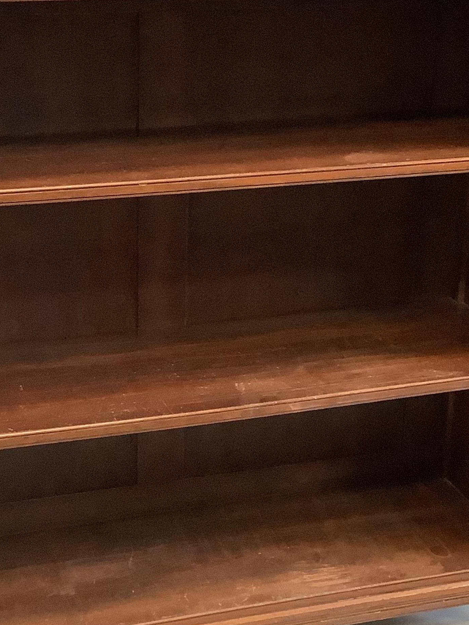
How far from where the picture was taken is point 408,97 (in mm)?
2170

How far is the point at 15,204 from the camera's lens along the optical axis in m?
1.76

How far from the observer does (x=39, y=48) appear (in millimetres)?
1925

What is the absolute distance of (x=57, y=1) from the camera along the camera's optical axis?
189 centimetres

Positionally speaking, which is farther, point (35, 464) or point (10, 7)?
point (35, 464)

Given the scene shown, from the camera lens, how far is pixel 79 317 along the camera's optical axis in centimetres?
214

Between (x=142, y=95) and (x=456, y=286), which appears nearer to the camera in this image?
(x=142, y=95)

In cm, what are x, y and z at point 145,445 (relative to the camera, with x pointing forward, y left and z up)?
(230, 18, -27)

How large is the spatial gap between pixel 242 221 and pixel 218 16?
40 cm

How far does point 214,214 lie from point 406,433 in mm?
694

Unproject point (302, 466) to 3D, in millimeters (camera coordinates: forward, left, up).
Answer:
(2439, -143, -327)

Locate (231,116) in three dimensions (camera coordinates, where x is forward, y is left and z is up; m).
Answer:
(2.07, 0.01, 0.36)

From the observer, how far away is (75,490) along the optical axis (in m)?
2.31

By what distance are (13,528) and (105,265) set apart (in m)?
0.57

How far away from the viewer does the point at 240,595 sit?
211 cm

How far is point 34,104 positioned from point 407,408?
104 cm

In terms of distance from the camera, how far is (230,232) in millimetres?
2176

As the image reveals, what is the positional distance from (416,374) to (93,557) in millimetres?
717

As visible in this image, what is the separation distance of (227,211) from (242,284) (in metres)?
0.16

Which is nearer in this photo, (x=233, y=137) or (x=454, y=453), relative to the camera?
(x=233, y=137)

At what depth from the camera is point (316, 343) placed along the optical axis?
2182mm
